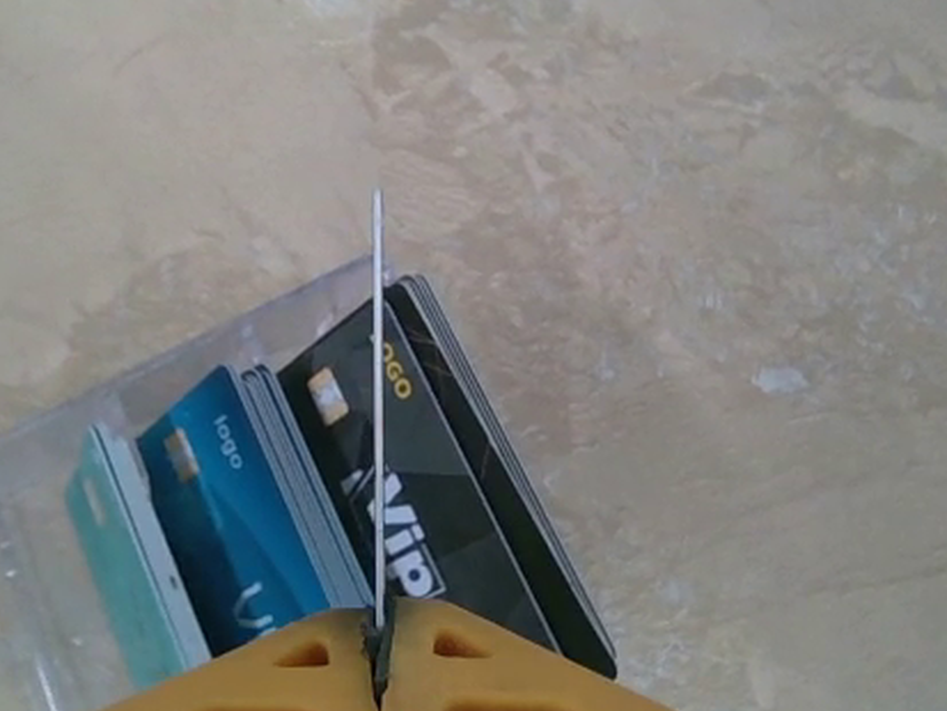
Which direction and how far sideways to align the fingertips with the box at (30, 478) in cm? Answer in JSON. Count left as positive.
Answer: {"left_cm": 9.5}
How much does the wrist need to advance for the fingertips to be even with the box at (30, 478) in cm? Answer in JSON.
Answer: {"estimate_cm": 12.6}
